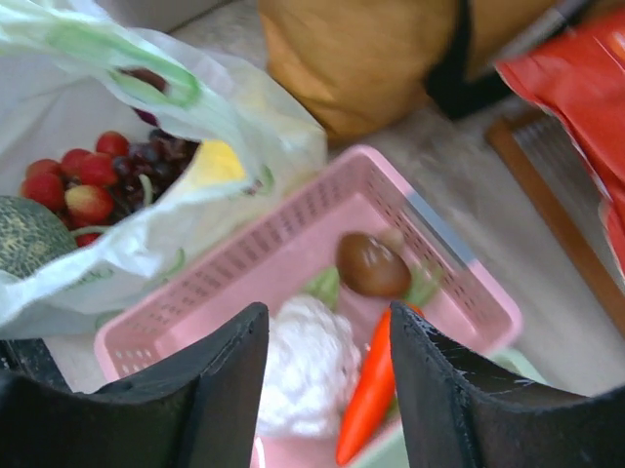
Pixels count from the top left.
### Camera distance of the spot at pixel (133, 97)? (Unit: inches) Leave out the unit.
7.6

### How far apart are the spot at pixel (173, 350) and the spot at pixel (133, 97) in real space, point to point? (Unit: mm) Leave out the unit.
296

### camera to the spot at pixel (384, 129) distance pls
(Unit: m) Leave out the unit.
0.481

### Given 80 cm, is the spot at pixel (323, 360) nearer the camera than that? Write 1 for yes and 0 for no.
1

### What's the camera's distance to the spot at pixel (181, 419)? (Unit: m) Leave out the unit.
0.063

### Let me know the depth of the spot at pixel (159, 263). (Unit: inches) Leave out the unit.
9.9

